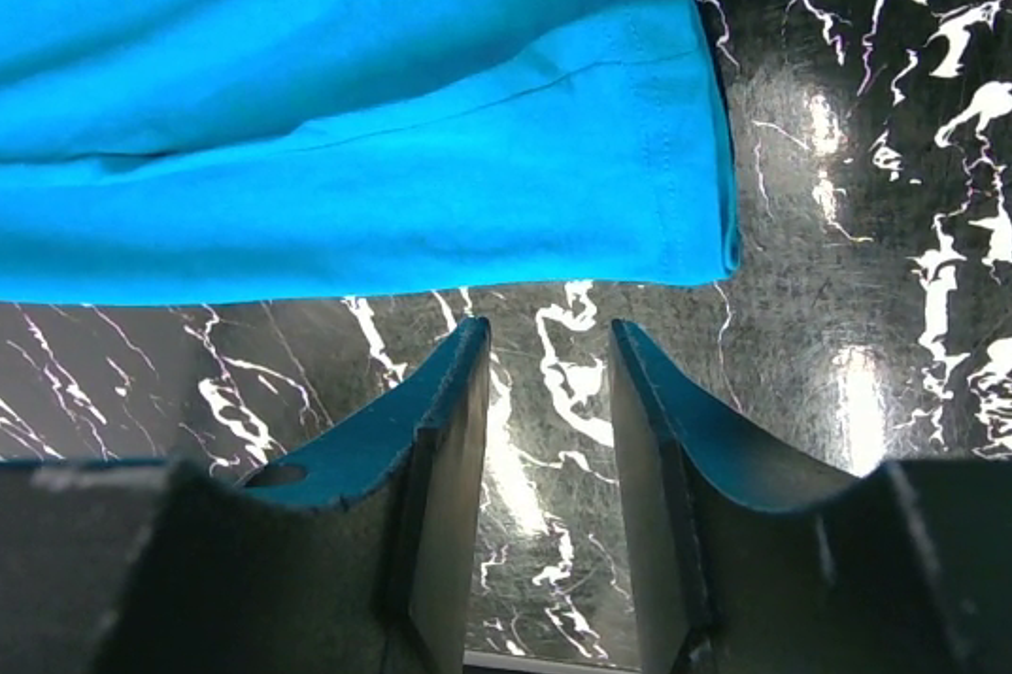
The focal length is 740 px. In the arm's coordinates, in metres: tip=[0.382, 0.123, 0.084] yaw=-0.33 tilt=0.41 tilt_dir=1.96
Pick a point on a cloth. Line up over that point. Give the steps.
Cloth: pixel (293, 38)
Where the gripper would land: (618, 179)
Offset right in the picture ≈ -0.094 m
Offset up in the picture ≈ 0.033 m
Picture right, in the arm's axes = (cos(yaw), sin(yaw)) = (cos(-0.33), sin(-0.33)) = (0.946, -0.324)
Picture up, in the arm's axes = (-sin(yaw), cos(yaw)) = (0.324, 0.946)
Move = offset right · picture right + offset up · picture up = -0.094 · (0.946, -0.324) + 0.033 · (0.324, 0.946) = (-0.078, 0.062) m
Target = tip + move = (0.382, 0.123) + (-0.078, 0.062) = (0.304, 0.185) m
Length of the move = √((-0.078)² + 0.062²) = 0.100 m
Lined up before the move (within 0.02 m)? 0.100 ≥ 0.02, so no
